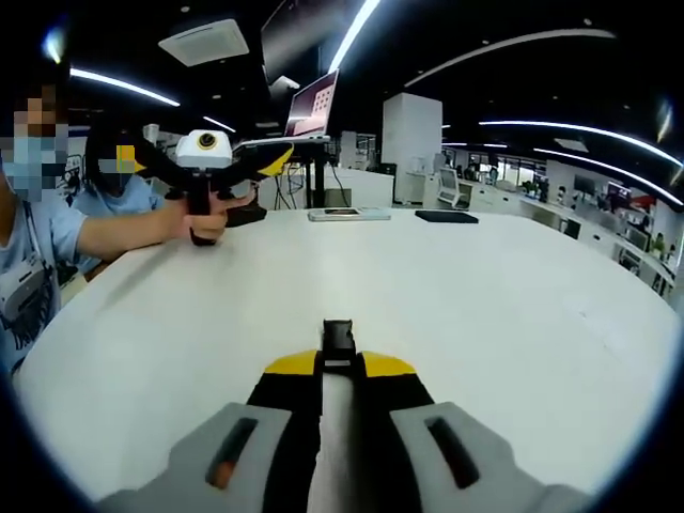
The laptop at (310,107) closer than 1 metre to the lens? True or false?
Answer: true
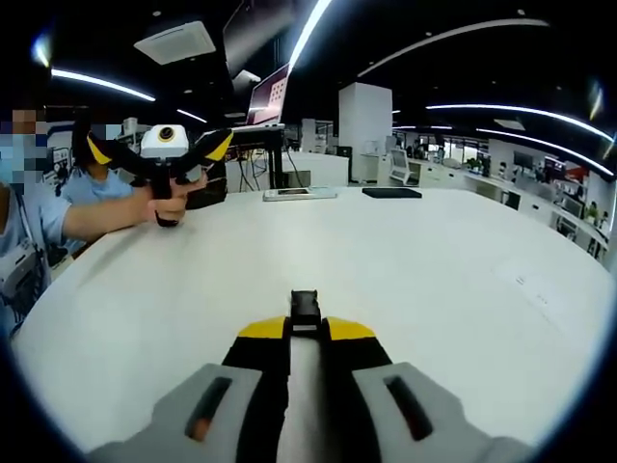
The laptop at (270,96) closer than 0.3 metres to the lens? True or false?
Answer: false
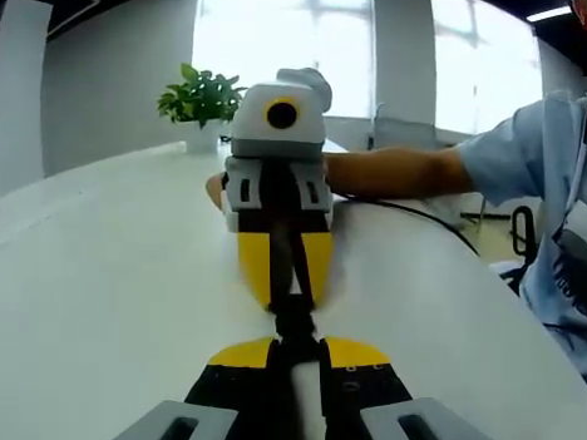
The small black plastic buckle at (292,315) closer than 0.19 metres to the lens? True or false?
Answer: true
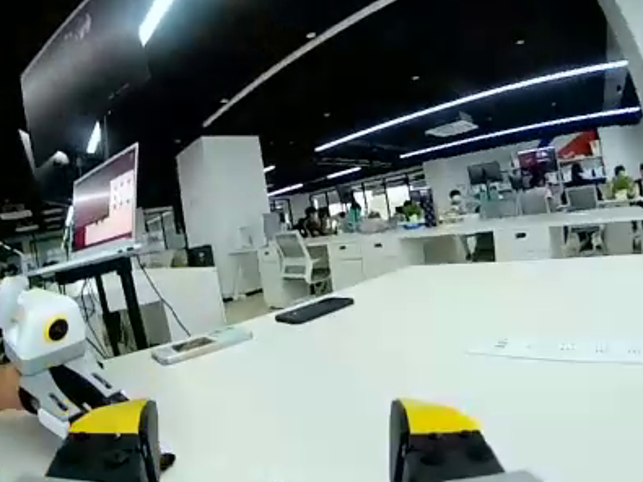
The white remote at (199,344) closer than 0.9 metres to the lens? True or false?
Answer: true
